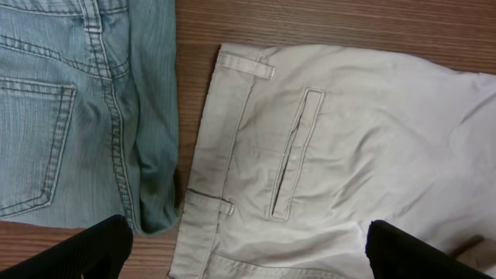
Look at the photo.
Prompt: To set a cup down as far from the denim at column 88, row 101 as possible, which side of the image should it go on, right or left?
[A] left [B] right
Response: [B]

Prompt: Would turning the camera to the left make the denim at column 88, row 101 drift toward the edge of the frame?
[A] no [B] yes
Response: [A]

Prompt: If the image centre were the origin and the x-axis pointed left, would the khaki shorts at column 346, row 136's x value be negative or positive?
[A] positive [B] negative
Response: [B]

